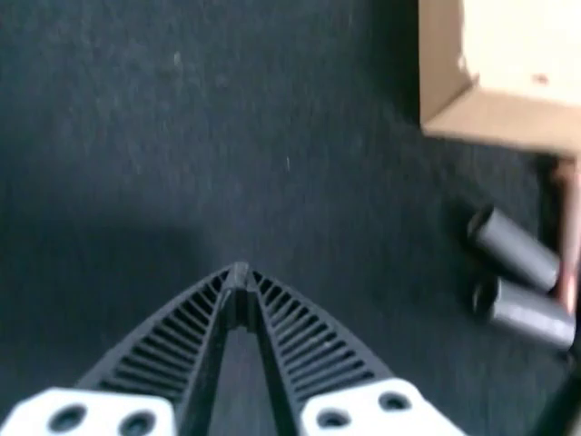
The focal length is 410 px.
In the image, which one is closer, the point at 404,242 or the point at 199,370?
the point at 199,370

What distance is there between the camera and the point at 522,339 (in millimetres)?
166

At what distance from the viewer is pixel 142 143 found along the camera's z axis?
17.0cm

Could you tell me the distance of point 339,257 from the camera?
16.7cm

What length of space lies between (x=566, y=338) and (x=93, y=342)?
0.177m

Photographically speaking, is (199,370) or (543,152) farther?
(543,152)

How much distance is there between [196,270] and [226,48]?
101 mm

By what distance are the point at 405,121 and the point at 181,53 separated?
105 millimetres

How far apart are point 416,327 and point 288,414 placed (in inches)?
3.87

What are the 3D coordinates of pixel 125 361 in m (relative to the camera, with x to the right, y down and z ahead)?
(-0.033, 0.031, 0.087)

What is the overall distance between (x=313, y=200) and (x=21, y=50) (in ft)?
0.458

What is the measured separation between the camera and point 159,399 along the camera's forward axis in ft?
0.259

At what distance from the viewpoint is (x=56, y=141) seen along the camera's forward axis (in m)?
0.166

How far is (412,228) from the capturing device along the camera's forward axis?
0.571ft

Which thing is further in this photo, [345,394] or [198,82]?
[198,82]

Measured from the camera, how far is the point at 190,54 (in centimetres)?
18.5

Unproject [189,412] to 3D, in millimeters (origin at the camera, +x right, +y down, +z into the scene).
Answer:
(-18, 39, 80)

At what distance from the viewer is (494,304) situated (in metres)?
0.156

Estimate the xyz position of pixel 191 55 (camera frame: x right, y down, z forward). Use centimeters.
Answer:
(-4.1, -6.9, 18.5)

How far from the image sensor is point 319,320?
101 millimetres

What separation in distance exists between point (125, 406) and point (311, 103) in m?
0.146
